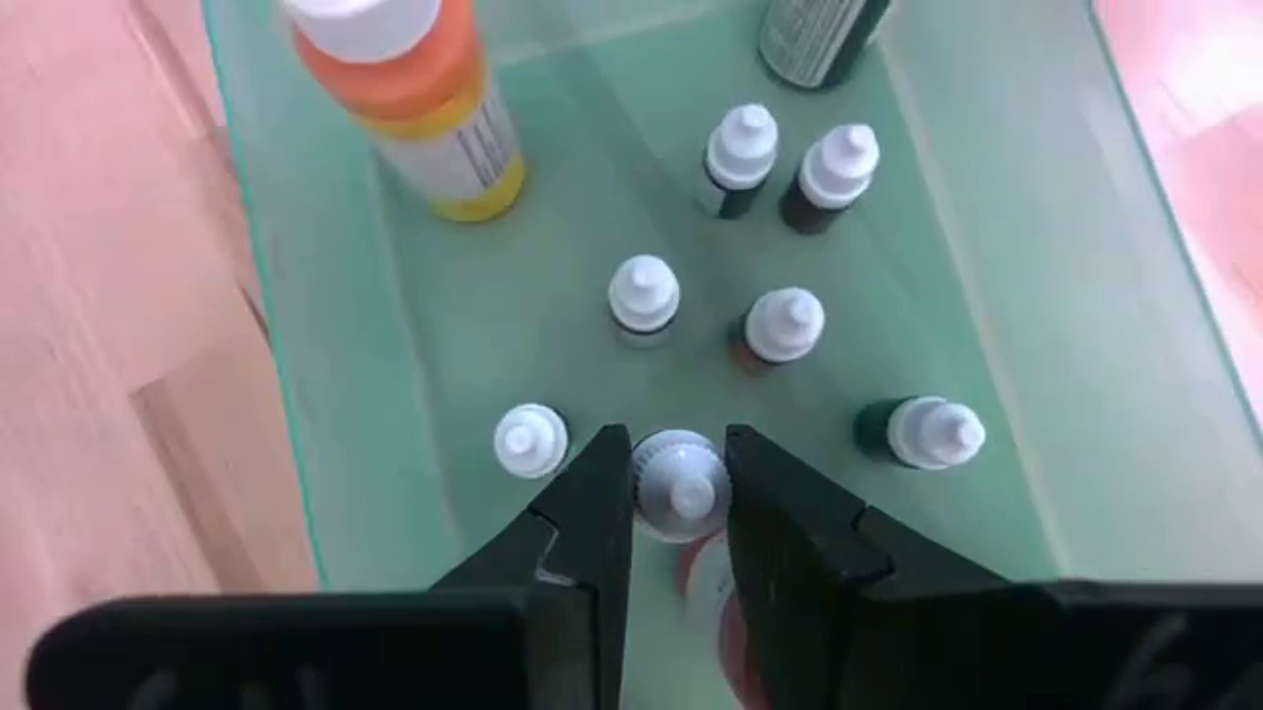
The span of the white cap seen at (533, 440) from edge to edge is 2 cm.
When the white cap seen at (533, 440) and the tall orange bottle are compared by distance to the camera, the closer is the tall orange bottle.
